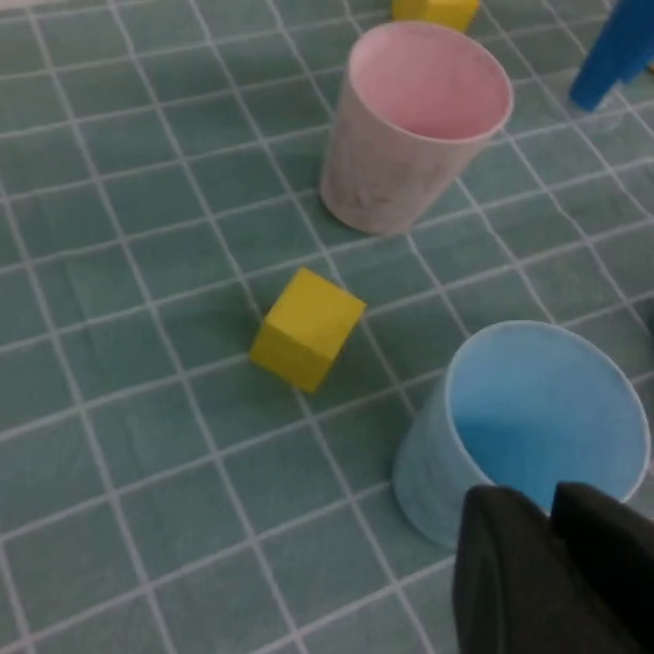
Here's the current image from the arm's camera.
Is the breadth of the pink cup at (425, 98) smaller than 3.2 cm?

no

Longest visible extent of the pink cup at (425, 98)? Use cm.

about 10.2 cm

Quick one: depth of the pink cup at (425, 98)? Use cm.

about 41.6 cm

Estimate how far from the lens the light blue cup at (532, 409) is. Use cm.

about 33.9 cm

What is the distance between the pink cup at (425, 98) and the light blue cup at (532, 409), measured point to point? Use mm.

about 169 mm

